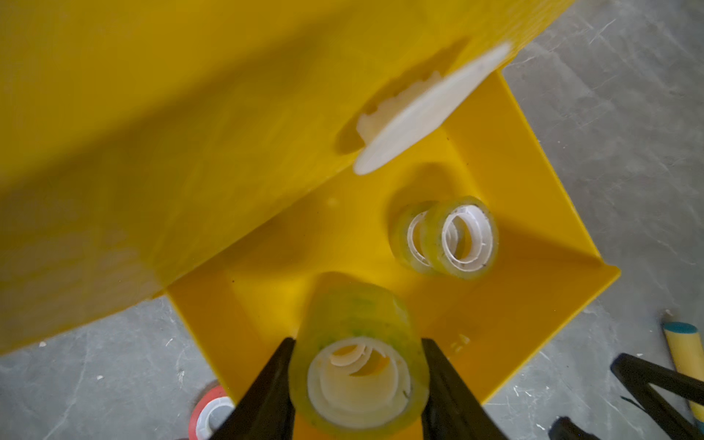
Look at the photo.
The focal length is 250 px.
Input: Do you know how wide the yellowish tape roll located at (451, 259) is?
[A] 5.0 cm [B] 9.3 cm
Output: [A]
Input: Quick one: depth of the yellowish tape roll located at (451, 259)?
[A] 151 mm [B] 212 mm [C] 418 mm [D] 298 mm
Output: [A]
